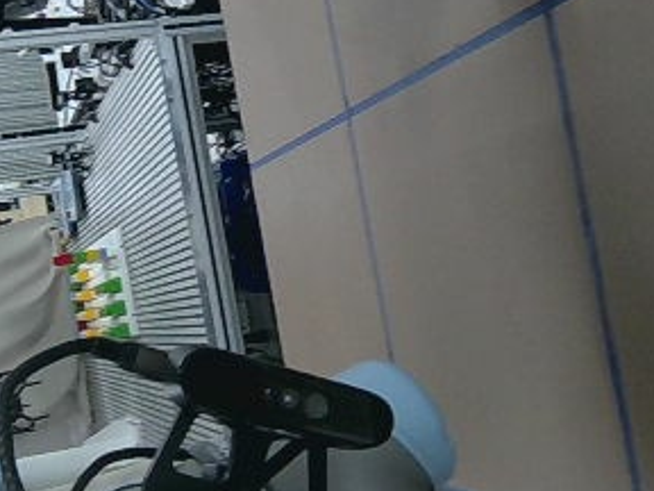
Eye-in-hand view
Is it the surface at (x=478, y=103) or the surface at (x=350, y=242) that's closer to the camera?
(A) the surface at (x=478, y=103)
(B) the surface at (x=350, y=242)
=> A
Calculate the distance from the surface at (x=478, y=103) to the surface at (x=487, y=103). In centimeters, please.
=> 1.3 centimeters
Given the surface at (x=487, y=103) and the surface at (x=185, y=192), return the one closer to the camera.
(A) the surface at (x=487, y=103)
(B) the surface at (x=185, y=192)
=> A
